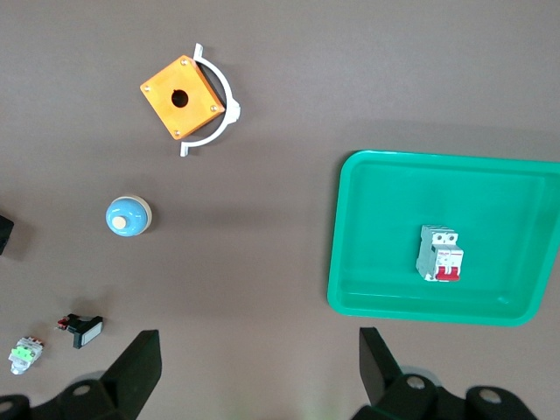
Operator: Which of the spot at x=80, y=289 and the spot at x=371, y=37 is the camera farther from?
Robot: The spot at x=80, y=289
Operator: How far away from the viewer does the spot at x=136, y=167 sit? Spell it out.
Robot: Fifty-one centimetres
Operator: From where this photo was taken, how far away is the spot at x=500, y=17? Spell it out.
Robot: Forty-four centimetres
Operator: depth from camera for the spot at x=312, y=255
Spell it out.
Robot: Fifty-five centimetres
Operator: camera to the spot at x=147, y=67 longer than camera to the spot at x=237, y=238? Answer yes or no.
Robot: No
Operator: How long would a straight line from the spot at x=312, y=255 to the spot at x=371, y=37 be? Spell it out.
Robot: Thirty-three centimetres
